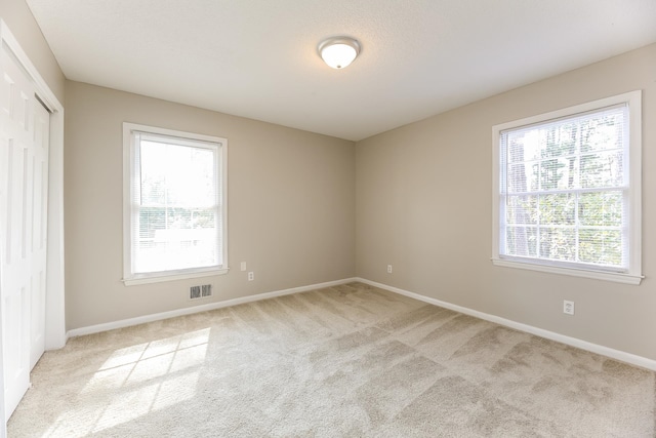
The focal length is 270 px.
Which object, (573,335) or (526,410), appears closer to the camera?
(526,410)

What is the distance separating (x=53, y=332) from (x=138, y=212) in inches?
51.3

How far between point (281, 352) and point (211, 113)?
9.74 feet

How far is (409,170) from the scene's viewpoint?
407 cm

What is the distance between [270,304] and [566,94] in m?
4.00

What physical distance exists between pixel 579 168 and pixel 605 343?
1563 mm

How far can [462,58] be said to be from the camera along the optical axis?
238 centimetres

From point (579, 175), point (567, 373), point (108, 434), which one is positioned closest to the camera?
point (108, 434)

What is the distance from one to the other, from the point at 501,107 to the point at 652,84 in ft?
3.57

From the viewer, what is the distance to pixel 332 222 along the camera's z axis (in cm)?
474

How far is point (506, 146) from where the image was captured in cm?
305

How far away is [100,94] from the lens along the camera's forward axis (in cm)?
287

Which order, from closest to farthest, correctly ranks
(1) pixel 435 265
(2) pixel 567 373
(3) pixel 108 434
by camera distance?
(3) pixel 108 434 → (2) pixel 567 373 → (1) pixel 435 265

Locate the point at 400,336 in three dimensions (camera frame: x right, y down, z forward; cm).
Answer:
(73, 119, 276)

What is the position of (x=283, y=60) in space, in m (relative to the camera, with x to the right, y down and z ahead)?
(-0.39, -1.39, 2.40)

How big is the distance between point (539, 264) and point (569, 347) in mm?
772

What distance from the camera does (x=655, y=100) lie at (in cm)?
218

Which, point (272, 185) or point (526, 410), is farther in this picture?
point (272, 185)

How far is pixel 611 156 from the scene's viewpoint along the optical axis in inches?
94.1

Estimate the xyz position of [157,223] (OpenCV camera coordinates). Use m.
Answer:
(-1.99, 0.05, 3.21)

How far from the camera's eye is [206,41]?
216cm

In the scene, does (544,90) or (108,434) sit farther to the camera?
(544,90)

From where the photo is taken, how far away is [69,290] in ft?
8.96
